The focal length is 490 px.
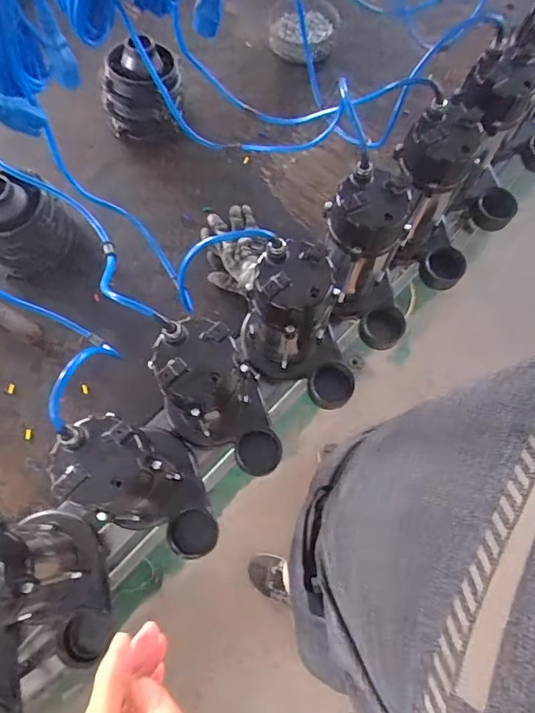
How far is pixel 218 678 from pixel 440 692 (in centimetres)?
115.2

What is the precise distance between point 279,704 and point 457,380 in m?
1.065

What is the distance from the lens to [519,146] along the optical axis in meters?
0.848

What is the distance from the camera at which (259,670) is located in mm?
1231

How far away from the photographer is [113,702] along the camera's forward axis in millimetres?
272

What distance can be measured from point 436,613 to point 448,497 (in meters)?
0.075

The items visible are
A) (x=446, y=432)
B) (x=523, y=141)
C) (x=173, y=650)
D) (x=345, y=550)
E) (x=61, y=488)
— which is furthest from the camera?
(x=173, y=650)

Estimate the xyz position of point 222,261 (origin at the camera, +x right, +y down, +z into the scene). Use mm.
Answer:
(-73, -152, 782)

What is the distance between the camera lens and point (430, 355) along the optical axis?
1.600 meters

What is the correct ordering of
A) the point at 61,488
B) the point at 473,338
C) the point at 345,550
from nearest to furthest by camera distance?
1. the point at 345,550
2. the point at 61,488
3. the point at 473,338

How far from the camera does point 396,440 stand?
431mm

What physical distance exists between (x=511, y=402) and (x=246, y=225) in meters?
0.585

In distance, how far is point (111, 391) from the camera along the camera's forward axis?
30.31 inches

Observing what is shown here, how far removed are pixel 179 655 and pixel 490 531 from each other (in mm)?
1191

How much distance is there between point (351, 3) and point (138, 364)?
0.721 m

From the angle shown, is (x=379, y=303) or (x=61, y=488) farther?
(x=379, y=303)

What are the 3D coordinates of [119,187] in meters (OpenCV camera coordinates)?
(-0.254, -0.290, 0.833)

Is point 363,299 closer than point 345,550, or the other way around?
point 345,550

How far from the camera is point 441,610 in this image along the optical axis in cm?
27.0

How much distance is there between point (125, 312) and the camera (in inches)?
32.34

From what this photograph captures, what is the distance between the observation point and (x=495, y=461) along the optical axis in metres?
0.299

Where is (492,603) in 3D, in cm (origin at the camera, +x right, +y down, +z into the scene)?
(11.3, 12.5, 24.5)

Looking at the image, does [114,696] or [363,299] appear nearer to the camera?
[114,696]
